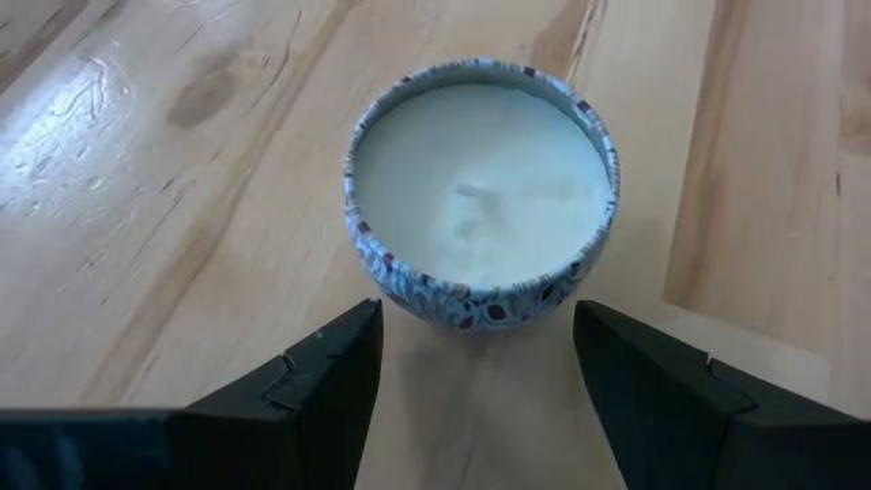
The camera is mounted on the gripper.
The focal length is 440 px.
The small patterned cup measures 5.3 centimetres across.
